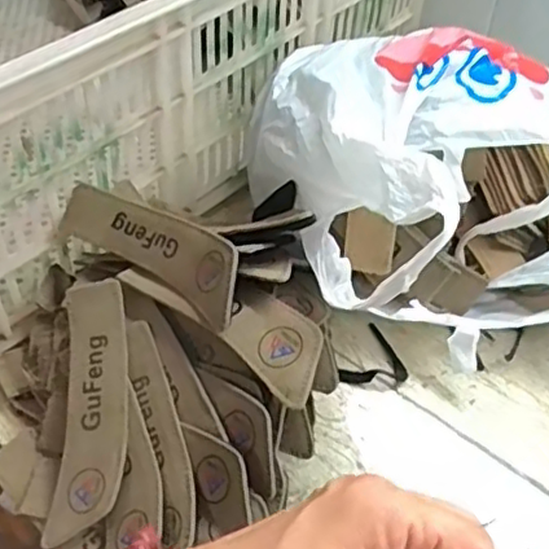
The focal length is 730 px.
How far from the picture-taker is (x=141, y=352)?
45.0cm

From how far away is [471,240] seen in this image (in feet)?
1.814

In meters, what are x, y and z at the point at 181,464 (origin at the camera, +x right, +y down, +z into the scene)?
(-0.053, 0.108, 0.411)

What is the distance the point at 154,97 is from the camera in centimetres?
51.1

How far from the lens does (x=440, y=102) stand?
51.8cm

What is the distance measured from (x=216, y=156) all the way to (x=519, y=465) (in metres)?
0.343

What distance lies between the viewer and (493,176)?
1.816 feet

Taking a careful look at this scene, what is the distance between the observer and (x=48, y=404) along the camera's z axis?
0.460m

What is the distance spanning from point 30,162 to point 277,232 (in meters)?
0.157

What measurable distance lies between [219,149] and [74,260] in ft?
0.529

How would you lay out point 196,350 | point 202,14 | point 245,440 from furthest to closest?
point 202,14, point 196,350, point 245,440

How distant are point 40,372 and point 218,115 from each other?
0.244m

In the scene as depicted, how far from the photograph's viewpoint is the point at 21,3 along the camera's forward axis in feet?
2.933

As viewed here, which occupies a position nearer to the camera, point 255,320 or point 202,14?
point 255,320

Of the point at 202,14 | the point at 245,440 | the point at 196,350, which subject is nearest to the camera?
the point at 245,440

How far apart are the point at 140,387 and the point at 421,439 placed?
0.186m

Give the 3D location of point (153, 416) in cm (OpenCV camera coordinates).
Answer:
(-7.1, 8.4, 42.9)

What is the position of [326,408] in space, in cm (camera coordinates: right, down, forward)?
(3.6, 9.2, 49.4)

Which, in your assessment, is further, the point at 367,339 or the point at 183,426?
the point at 367,339

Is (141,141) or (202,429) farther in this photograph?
(141,141)

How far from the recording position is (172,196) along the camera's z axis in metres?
0.590

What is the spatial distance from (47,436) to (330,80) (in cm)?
30.1

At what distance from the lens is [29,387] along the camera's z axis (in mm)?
480
